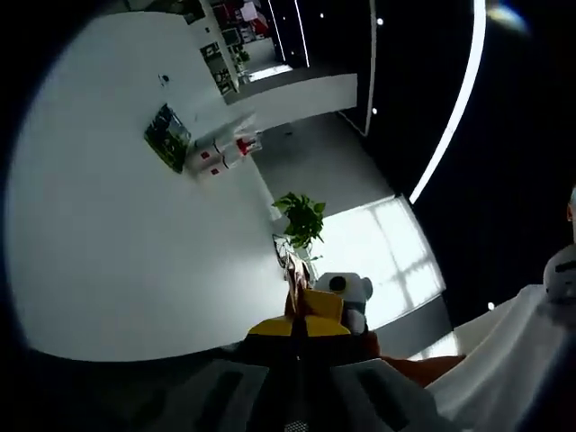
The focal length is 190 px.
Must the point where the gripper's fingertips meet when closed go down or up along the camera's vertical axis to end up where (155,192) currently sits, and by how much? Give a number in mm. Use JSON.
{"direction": "up", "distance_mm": 106}

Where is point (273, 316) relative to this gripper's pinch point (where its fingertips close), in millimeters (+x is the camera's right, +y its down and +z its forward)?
(-78, 248, 468)

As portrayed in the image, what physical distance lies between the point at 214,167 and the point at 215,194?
0.120 meters

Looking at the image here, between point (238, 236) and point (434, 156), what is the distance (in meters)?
2.095

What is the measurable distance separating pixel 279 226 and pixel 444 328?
284.9cm

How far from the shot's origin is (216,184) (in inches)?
19.66

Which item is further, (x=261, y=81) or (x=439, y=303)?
(x=261, y=81)

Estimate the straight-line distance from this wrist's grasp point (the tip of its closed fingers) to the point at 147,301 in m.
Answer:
0.177

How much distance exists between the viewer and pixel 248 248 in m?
0.616

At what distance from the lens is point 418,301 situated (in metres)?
2.156

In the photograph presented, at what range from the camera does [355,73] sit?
2109 mm

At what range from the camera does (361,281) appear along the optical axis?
0.820 ft

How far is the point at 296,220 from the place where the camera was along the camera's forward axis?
1210 millimetres

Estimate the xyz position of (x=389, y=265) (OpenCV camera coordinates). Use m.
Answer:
(1.299, 0.533, 2.425)

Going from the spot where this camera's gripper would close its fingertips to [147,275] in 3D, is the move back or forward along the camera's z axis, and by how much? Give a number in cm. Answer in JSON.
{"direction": "forward", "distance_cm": 4.9}

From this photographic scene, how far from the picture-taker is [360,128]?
3.195 m

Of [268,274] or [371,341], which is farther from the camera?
[268,274]

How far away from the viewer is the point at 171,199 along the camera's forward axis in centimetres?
27.1

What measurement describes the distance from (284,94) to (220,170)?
2.608 meters

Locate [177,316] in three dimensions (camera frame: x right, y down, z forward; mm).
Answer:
(-160, 118, 199)

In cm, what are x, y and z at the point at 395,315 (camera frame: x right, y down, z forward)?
(134.3, 118.9, 214.8)

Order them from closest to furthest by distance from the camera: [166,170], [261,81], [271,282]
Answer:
[166,170], [271,282], [261,81]

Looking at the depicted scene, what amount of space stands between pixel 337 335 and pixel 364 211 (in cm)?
289.9

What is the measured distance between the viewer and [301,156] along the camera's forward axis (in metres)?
3.196

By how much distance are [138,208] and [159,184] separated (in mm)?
74

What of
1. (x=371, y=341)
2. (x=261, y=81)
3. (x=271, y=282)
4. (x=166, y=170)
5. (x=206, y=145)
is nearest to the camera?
(x=371, y=341)

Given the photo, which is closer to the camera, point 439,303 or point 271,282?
point 271,282
